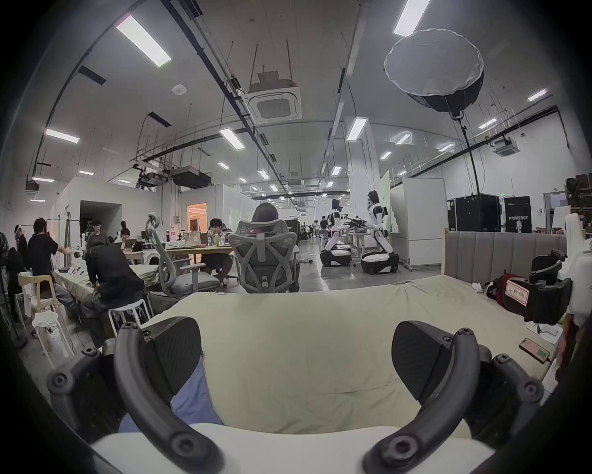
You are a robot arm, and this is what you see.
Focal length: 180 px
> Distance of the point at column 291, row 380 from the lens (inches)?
15.7
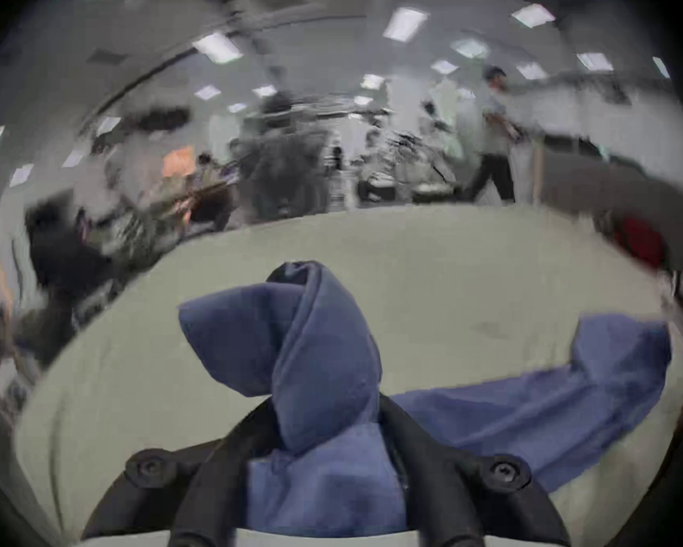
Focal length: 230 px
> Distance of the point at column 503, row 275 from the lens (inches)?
15.3
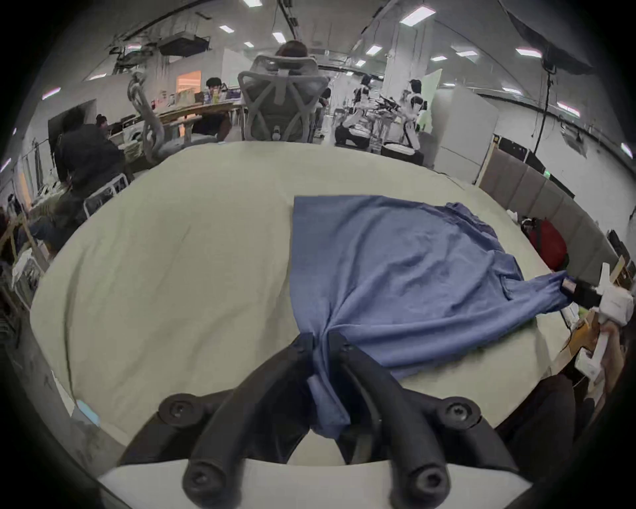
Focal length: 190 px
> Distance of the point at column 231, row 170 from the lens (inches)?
21.6
